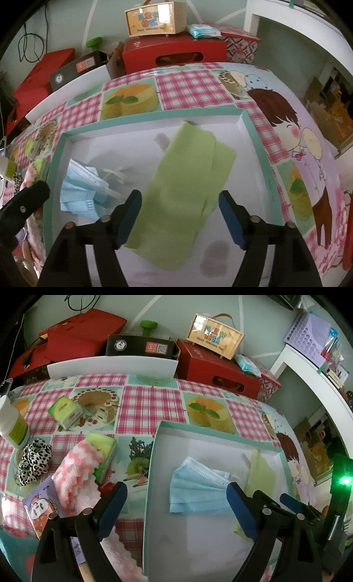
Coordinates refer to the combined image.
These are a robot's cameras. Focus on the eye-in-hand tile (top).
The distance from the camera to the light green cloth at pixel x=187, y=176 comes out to 15.0 centimeters.
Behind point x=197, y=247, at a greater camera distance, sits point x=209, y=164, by 4.2 centimeters.
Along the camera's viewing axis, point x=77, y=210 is 11.4 centimeters out.
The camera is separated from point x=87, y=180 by 13.2 centimeters.
